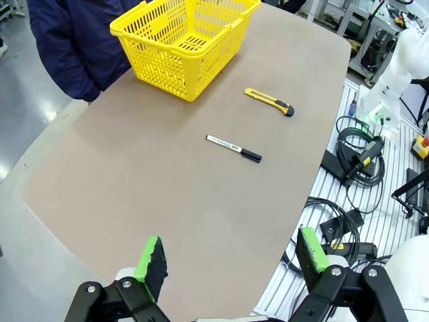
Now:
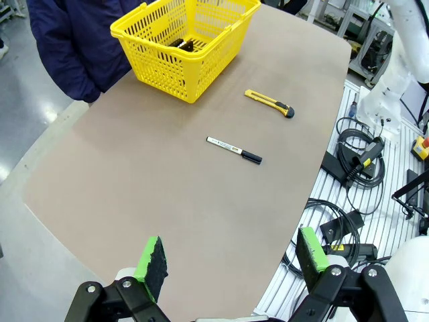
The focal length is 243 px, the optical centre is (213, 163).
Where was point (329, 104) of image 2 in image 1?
[329, 102]
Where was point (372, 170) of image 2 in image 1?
[372, 169]
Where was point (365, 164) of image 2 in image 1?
[365, 163]
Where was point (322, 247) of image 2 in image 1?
[322, 246]
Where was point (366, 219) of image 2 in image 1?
[366, 218]
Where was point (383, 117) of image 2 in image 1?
[382, 115]
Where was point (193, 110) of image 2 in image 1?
[193, 108]
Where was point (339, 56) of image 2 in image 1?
[339, 54]
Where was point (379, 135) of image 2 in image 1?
[379, 134]
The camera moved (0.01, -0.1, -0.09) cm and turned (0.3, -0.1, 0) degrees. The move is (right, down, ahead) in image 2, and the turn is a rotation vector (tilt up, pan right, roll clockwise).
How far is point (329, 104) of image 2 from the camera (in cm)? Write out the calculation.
Same point in image 1: (329, 102)
Lens distortion: too large to triangulate
Depth ≈ 66.1 cm
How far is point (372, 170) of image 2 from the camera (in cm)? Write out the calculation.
Same point in image 1: (372, 169)
Lens distortion: too large to triangulate
Depth ≈ 71.6 cm
